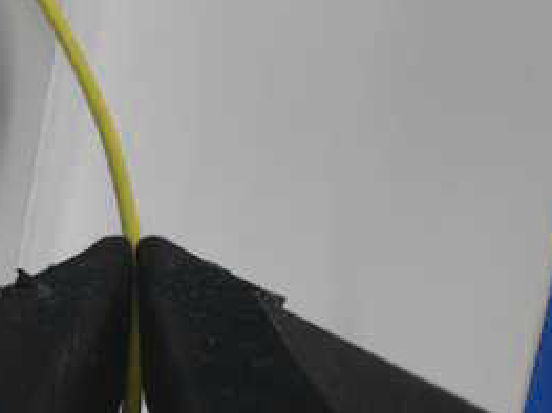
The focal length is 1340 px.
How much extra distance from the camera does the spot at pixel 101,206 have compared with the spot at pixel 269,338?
10.3 cm.
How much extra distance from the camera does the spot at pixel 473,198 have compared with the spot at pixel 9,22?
3.4 cm.
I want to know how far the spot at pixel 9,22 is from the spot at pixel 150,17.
2.8 cm.
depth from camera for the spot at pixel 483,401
23.0 cm.
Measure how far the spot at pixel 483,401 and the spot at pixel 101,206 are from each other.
7.2 cm.
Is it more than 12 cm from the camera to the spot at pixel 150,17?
Yes.
